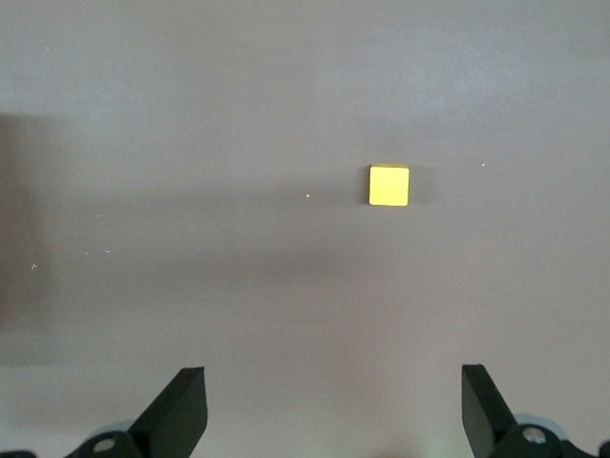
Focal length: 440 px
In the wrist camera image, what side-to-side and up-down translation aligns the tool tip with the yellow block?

Right: 1.9 in, up: 2.3 in.

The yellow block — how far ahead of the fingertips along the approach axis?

16.2 in.

